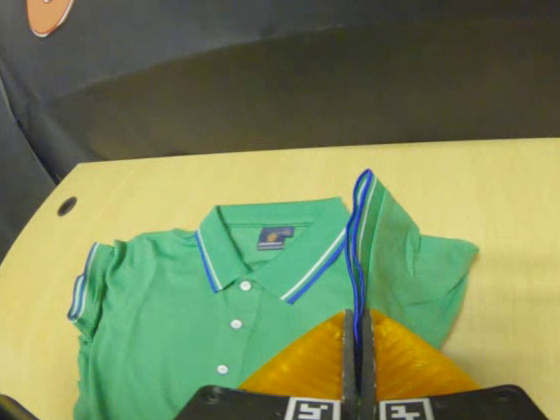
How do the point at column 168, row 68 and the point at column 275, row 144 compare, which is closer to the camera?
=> The point at column 168, row 68 sits closer.
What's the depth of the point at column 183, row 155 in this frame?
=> It's roughly 508 mm from the lens.
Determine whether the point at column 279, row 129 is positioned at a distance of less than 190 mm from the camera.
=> No.
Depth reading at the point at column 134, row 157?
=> About 562 mm.
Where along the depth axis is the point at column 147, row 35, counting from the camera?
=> It's roughly 328 mm from the lens.
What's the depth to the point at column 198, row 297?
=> I'd say 287 mm.
